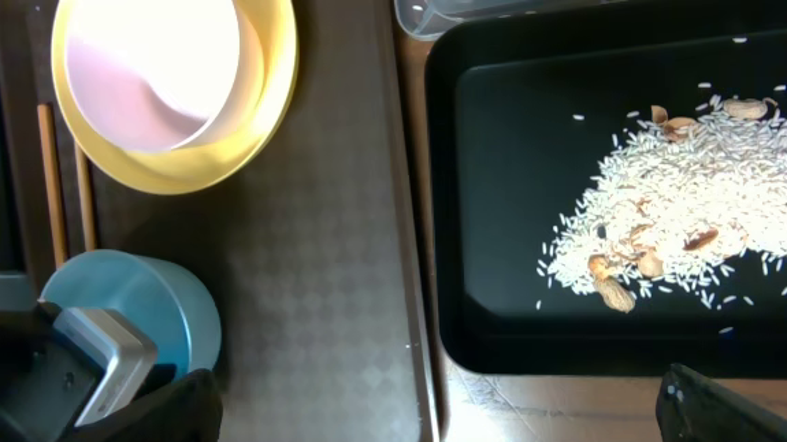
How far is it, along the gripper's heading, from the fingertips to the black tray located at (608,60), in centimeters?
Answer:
20.3 cm
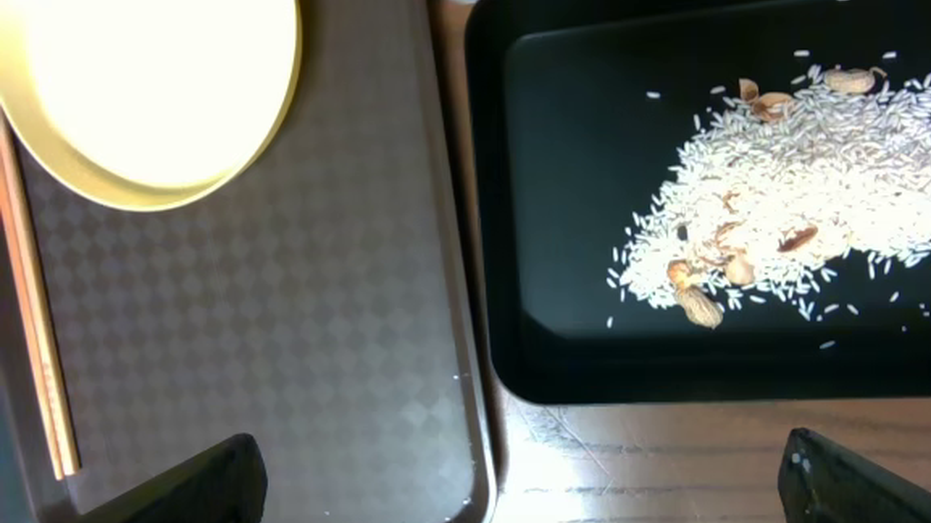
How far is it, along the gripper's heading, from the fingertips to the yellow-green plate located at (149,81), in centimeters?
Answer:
24.0 cm
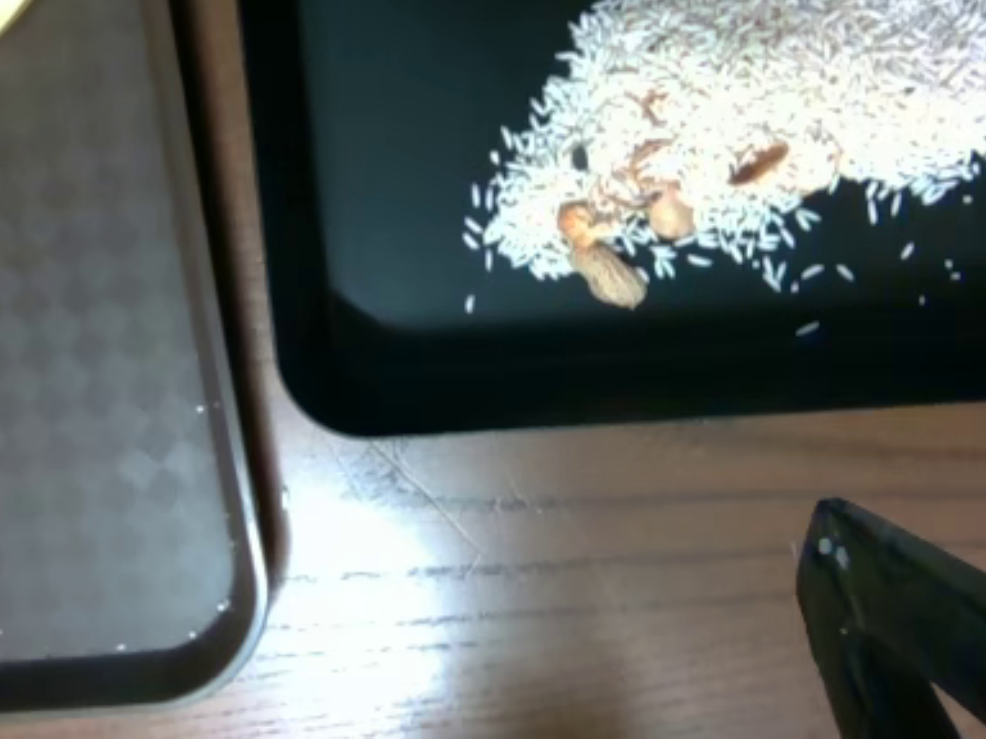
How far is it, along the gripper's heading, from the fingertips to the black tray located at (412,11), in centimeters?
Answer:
19.6 cm
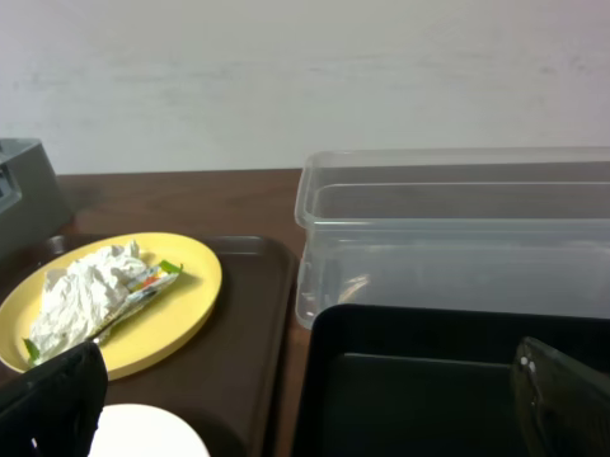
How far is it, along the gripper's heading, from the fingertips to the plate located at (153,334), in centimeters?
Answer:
19.1 cm
